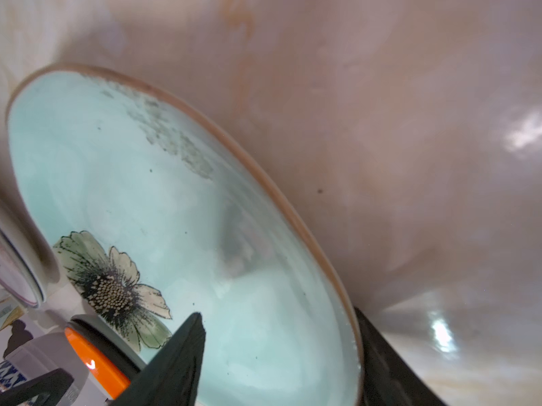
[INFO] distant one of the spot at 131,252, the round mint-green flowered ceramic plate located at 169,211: the spot at 131,252
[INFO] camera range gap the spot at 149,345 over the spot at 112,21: 0.103 m
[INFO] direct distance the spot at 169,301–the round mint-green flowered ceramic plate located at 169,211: 0.069 m
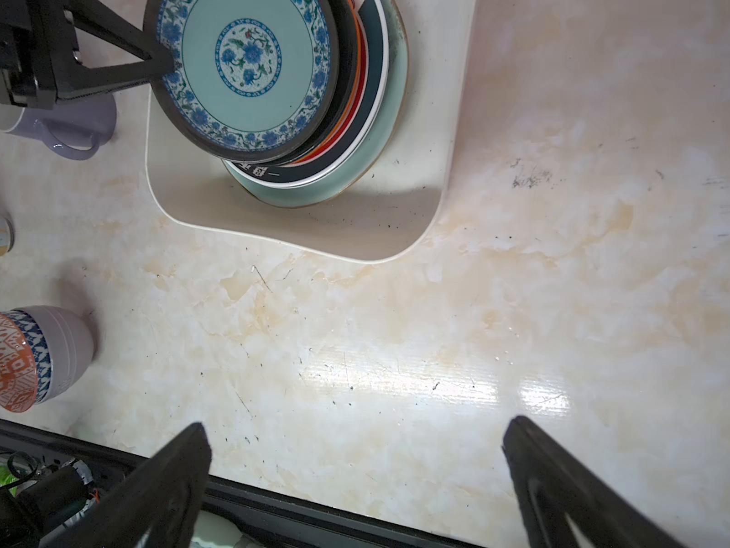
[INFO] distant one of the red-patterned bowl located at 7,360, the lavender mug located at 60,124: the red-patterned bowl
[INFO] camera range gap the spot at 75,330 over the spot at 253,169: 0.118 m
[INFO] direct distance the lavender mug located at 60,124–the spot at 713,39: 0.570 m
